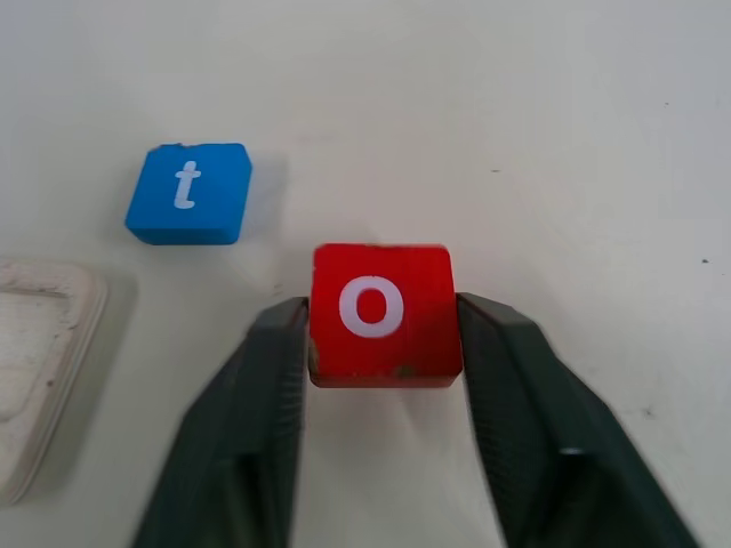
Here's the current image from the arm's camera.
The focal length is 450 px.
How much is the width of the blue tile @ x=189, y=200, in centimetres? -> 3.3 cm
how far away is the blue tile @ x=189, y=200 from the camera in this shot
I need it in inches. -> 5.3 in
